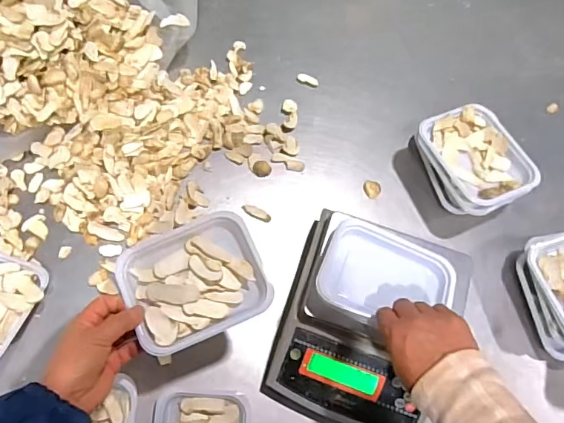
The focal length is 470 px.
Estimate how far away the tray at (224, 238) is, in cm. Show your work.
Opposite edges: (126, 306), (257, 250)
Physical span ≈ 14.9 cm
Apparent span = √((257 - 126)² + (306 - 250)²) = 142 px
Distance = focal length × physical span / apparent span = 470 × 14.9 / 142 = 49.3 cm
